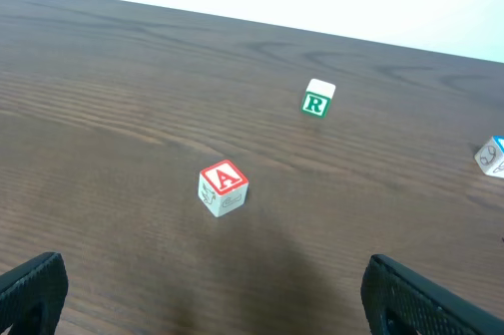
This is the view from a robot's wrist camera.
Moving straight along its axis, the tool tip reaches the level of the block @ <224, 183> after 153 mm.
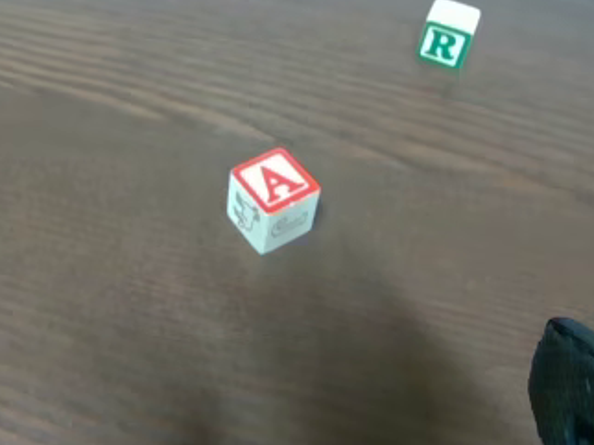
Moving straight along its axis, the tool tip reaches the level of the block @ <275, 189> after 155 mm.
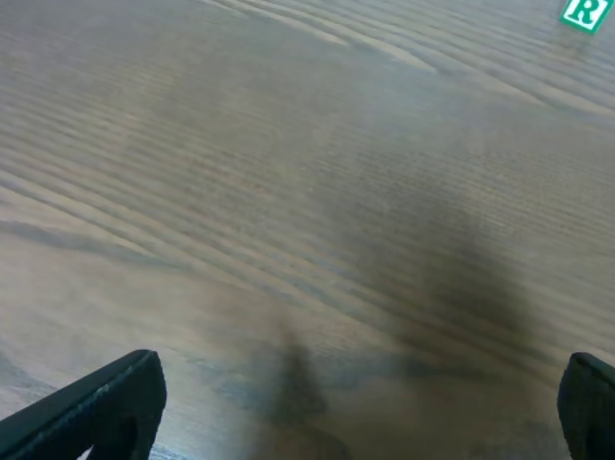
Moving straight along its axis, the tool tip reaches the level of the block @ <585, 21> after 290 mm.
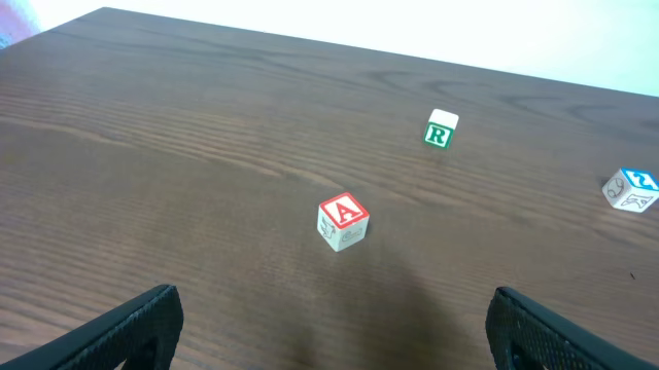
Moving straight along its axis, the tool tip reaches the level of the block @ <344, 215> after 154 mm.
